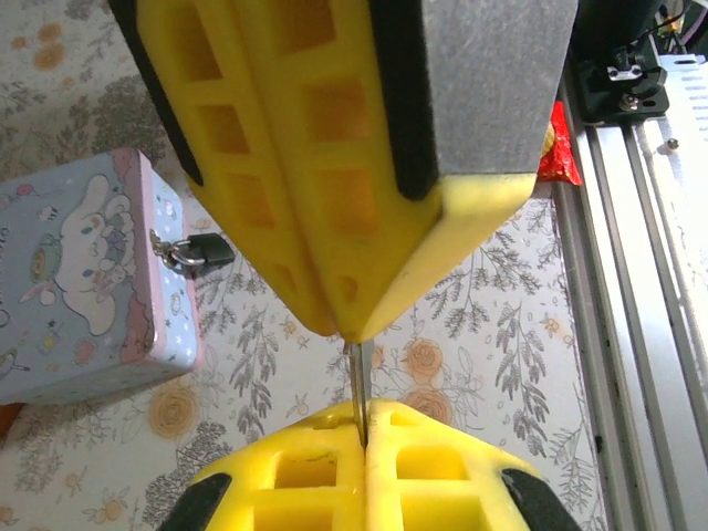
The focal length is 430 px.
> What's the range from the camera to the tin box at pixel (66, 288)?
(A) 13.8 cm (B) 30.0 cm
B
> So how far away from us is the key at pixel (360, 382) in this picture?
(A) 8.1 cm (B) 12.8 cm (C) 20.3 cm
A
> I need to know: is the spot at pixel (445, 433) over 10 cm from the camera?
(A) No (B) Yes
A
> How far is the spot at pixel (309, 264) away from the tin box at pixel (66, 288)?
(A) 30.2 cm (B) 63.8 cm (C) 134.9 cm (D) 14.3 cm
A
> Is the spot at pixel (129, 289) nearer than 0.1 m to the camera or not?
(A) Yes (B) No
B
